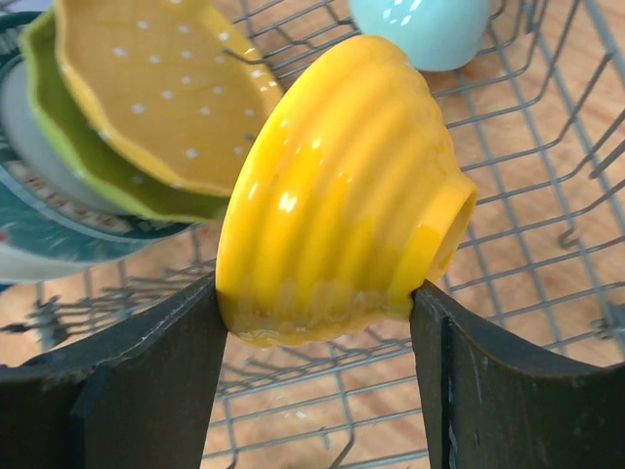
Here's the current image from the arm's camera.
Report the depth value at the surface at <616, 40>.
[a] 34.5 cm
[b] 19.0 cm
[a] 34.5 cm
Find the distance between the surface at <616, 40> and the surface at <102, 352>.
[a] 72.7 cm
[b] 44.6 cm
[b] 44.6 cm
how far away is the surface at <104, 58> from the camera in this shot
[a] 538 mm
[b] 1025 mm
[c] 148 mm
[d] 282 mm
[d] 282 mm
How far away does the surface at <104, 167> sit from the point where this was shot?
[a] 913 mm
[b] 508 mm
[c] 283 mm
[c] 283 mm
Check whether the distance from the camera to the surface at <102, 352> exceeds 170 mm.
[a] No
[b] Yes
[a] No
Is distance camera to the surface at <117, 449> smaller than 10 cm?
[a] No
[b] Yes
[b] Yes
